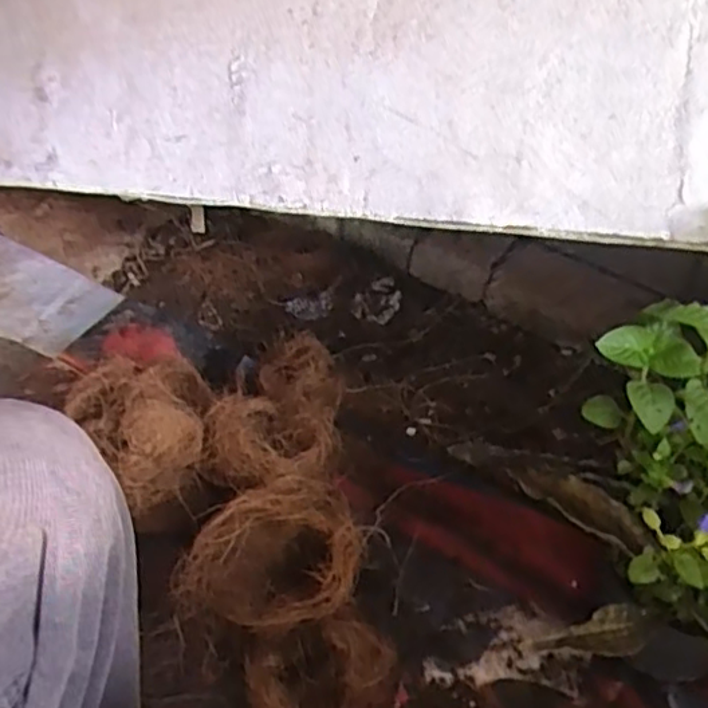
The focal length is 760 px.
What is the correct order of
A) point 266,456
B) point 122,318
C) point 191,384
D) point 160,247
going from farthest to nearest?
point 160,247
point 122,318
point 191,384
point 266,456

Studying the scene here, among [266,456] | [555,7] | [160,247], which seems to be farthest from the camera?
[160,247]

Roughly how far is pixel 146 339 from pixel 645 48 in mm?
602

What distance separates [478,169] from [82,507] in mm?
397

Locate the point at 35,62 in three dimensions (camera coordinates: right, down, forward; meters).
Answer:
(-0.327, -0.300, 0.779)

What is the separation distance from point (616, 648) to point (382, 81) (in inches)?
18.22

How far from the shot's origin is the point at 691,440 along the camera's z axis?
1.946 ft

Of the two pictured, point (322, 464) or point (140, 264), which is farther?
point (140, 264)

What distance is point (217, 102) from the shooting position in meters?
0.682

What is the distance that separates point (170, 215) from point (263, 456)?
0.511 meters

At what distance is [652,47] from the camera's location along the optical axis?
0.515 m

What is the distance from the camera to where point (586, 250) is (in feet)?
2.997

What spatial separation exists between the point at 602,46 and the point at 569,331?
0.437 meters

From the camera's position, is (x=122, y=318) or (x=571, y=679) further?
(x=122, y=318)

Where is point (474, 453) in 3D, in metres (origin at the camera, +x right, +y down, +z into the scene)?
(0.109, 0.091, 0.689)

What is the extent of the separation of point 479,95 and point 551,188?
3.64 inches

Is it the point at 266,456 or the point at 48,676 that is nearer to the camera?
the point at 48,676

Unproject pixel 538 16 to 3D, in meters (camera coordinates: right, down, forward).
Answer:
(0.134, -0.245, 0.551)

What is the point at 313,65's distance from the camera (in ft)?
2.052

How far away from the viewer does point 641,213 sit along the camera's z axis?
542mm

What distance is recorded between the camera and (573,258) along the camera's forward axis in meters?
0.924

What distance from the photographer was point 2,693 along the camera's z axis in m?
0.321

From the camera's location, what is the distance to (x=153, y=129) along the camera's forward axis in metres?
0.717
